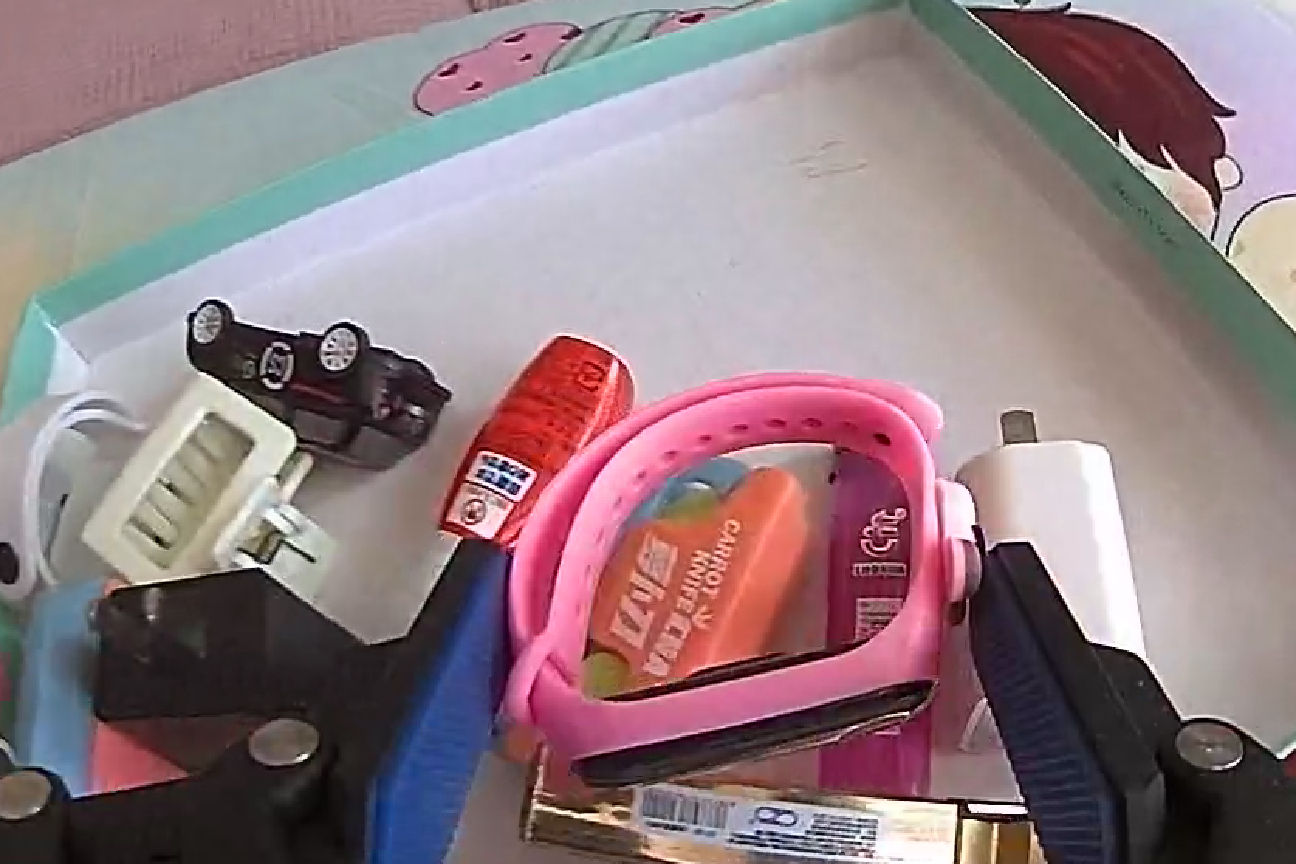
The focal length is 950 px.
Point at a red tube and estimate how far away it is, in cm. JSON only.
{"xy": [541, 432], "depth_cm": 19.0}
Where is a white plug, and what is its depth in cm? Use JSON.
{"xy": [200, 471], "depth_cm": 18.6}
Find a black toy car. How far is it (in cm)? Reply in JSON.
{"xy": [316, 378], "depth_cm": 19.4}
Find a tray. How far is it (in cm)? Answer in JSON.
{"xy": [1168, 223], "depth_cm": 20.1}
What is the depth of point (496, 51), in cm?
33.2
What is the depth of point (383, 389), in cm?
19.3
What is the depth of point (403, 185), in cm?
25.9
